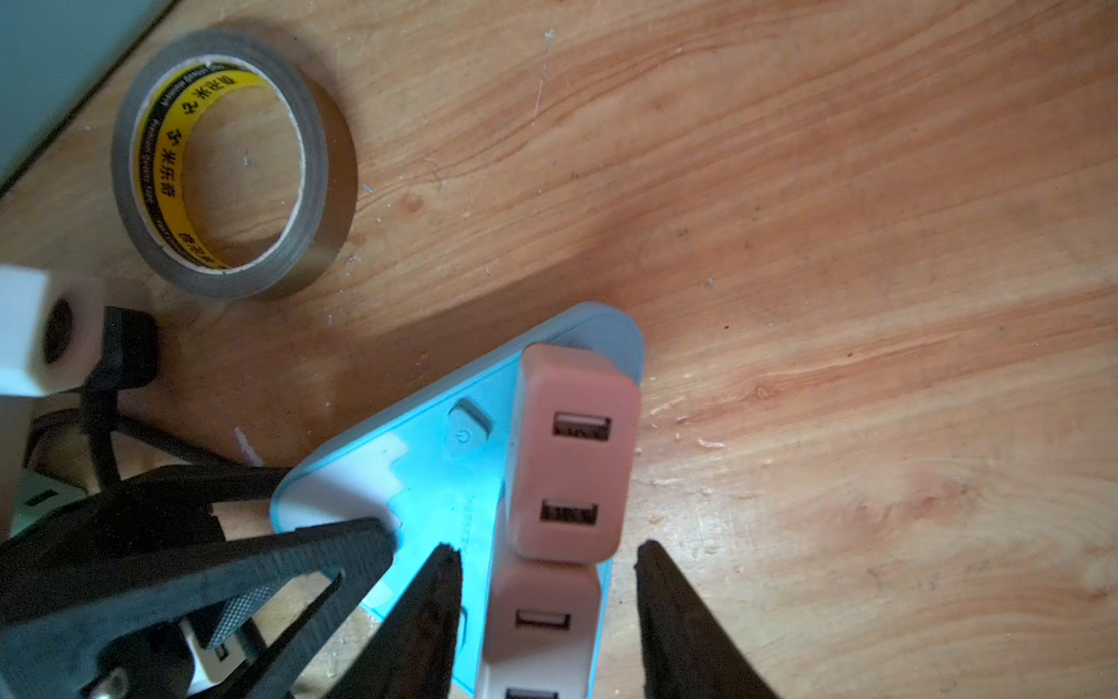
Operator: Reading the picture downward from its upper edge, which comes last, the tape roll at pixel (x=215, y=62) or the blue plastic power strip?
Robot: the blue plastic power strip
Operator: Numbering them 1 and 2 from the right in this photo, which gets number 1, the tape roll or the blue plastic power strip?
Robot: the blue plastic power strip
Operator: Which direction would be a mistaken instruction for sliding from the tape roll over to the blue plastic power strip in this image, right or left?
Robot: left
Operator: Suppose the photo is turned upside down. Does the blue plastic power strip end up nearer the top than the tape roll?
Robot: yes
